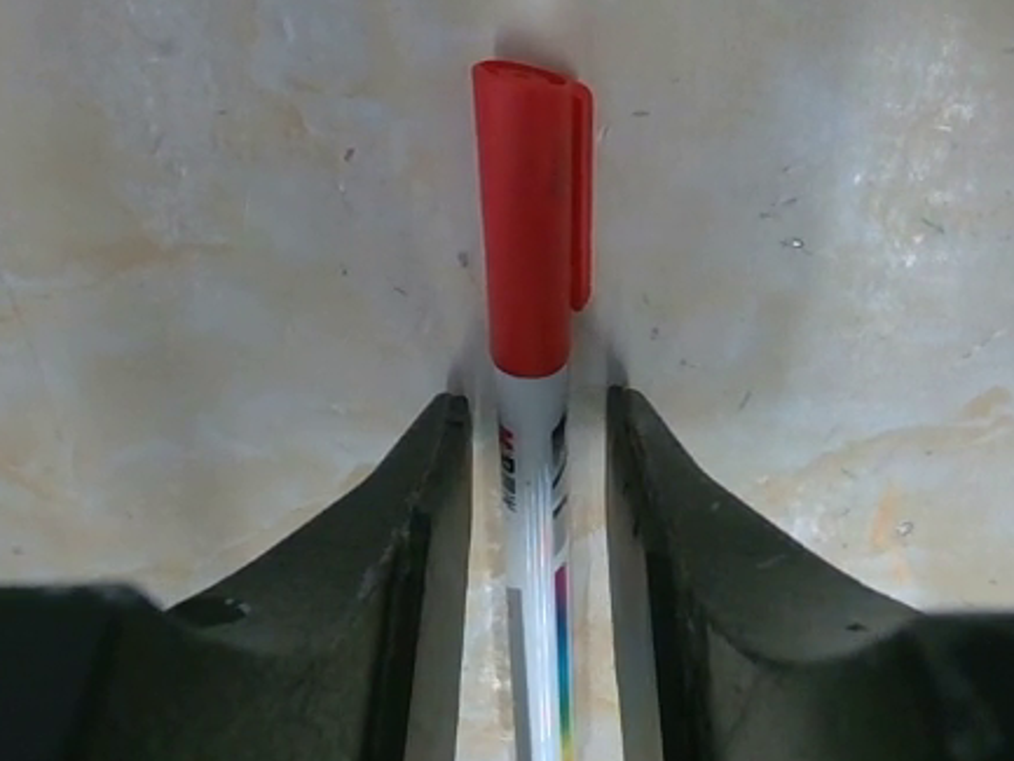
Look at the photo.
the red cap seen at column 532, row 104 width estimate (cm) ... 1.4
